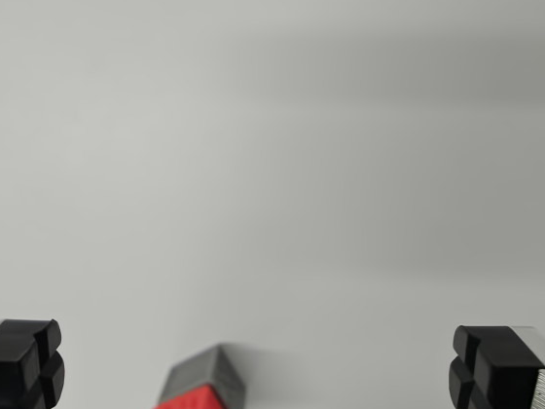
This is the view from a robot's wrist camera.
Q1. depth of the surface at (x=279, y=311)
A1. 44.8 cm

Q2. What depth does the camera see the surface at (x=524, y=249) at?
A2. 42.5 cm

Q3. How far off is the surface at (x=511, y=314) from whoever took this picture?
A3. 44.0 cm

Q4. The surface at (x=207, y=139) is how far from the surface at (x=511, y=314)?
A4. 30.6 cm

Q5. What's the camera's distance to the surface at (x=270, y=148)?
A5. 41.2 cm

